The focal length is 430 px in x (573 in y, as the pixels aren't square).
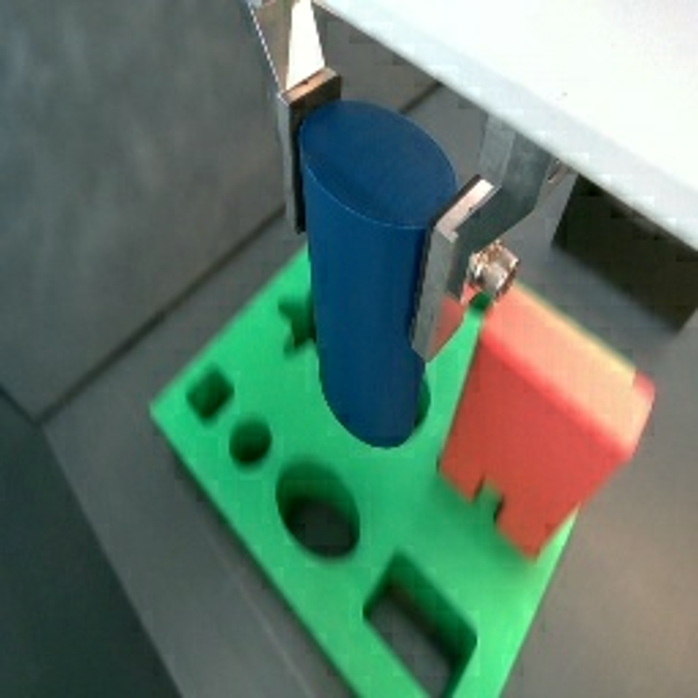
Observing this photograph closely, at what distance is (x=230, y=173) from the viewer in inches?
15.58

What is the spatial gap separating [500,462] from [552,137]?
161 mm

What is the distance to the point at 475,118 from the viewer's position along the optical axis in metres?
0.502

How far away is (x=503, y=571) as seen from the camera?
0.228 m

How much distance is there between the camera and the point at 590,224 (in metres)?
0.373

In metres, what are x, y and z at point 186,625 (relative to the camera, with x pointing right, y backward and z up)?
(-0.095, -0.263, -0.127)

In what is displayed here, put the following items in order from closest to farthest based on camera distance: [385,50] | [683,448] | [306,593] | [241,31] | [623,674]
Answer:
[306,593], [623,674], [683,448], [241,31], [385,50]

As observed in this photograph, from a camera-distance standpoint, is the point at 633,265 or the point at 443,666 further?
the point at 633,265

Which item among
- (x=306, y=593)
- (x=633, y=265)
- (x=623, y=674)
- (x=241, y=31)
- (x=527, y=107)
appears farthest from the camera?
(x=241, y=31)

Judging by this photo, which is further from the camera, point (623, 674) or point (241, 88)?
point (241, 88)

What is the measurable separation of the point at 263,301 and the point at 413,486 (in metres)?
0.147

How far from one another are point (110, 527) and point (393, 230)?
27.0 cm

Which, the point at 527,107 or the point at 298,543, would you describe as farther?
the point at 298,543

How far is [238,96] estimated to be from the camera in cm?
39.6

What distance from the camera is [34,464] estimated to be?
11.24 inches

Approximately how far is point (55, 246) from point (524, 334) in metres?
0.336

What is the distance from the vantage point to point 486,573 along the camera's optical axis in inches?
8.96

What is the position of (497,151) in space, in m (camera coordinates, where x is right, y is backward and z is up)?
(0.038, -0.102, 0.036)

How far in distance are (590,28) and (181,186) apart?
0.364 m

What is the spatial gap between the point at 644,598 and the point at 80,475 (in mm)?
387

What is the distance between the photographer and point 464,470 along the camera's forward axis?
0.234 meters

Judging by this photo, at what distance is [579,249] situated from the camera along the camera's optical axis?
39.2 centimetres

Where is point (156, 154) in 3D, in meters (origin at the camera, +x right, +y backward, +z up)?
(-0.157, -0.361, 0.127)
